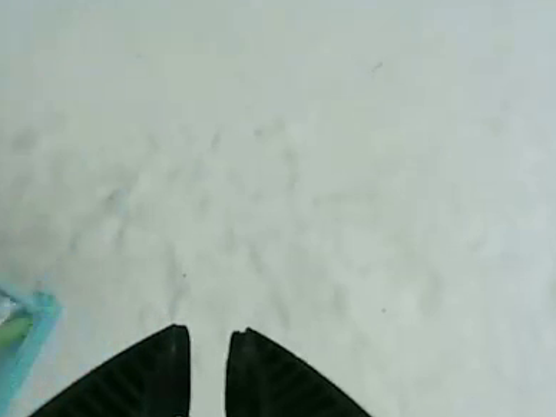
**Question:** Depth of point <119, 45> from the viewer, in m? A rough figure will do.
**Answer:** 0.36m

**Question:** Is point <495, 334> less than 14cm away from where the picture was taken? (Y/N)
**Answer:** N

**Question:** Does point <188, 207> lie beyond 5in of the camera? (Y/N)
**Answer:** Y

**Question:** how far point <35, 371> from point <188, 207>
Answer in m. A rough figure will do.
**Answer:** 0.11m

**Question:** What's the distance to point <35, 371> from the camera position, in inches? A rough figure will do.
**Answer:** 12in

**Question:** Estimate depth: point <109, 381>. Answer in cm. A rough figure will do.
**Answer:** 11cm

